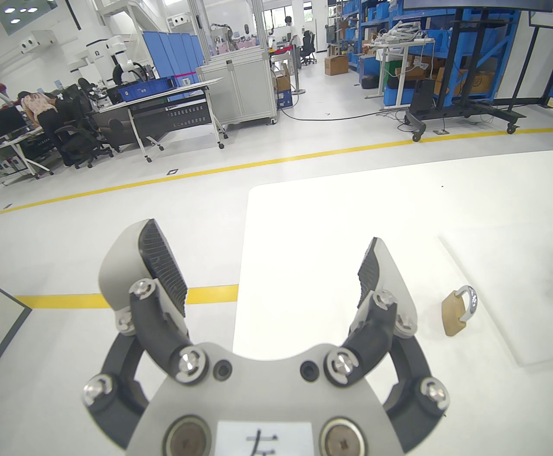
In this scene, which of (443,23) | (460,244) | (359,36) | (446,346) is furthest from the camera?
(359,36)

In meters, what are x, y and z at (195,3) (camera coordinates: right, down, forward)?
(-0.912, -2.790, 2.342)

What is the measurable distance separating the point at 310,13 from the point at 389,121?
17.800ft

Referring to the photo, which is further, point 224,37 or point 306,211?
point 224,37

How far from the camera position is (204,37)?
8.466 ft

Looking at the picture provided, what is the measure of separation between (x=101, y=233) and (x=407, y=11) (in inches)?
180.97

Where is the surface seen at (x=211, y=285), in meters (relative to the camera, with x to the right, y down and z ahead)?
(-0.341, 0.340, 1.213)

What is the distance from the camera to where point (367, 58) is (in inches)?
133.78

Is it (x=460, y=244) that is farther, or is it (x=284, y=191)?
(x=284, y=191)

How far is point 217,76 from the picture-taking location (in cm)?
258.1

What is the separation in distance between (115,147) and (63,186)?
0.94 metres

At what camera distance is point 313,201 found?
17.76 inches

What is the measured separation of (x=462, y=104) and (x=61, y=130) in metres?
4.92

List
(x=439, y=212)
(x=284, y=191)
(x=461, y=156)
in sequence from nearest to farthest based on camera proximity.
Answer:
(x=439, y=212) → (x=284, y=191) → (x=461, y=156)

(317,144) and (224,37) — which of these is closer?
(317,144)

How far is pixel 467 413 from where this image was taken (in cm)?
18.3

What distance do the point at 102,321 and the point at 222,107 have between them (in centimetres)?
279.6

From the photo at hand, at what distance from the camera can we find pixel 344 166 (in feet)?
6.00

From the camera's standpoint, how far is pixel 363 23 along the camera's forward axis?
349.8 centimetres

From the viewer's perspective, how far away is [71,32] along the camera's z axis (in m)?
3.39

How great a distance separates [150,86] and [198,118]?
617mm

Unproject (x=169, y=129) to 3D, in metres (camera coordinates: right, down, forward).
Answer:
(-1.343, -1.329, 2.727)

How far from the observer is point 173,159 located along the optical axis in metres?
2.73
